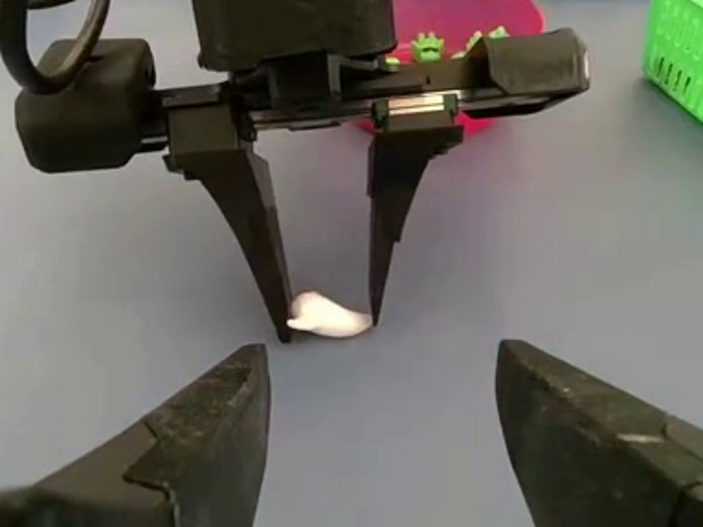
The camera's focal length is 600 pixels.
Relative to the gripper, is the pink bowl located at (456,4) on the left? no
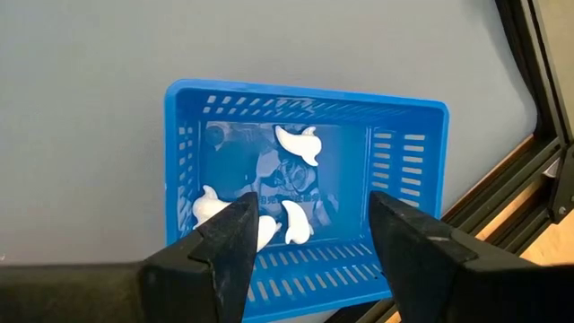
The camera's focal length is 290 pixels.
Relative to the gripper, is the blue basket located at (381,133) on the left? no
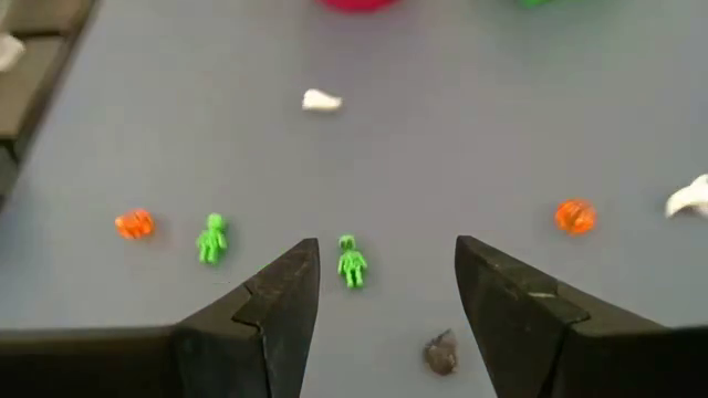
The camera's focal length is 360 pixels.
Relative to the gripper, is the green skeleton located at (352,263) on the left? yes
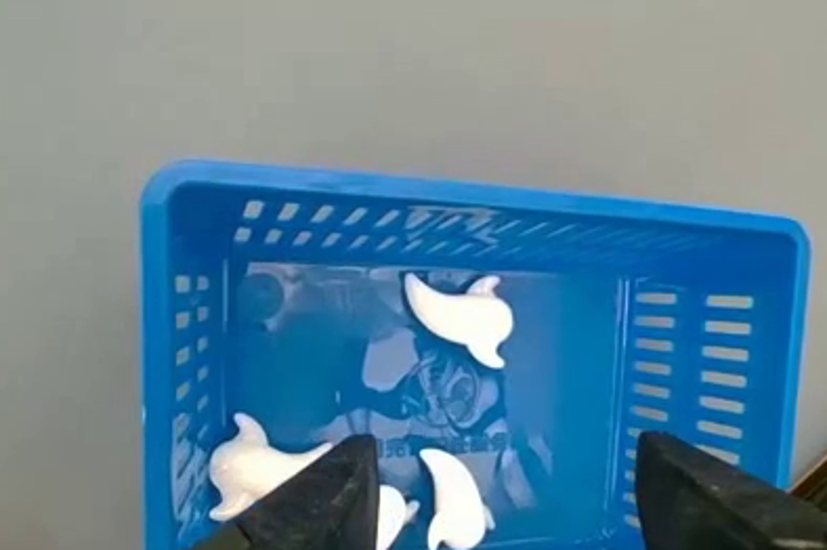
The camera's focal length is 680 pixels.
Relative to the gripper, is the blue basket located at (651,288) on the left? no
